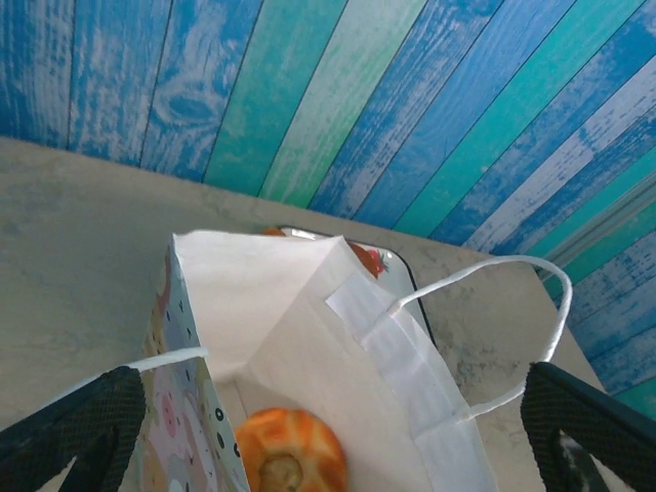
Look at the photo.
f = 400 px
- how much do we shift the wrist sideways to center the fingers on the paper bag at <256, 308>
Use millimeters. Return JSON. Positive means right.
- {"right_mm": -59}
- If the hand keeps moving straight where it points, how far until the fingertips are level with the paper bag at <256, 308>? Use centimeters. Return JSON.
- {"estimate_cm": 18.9}
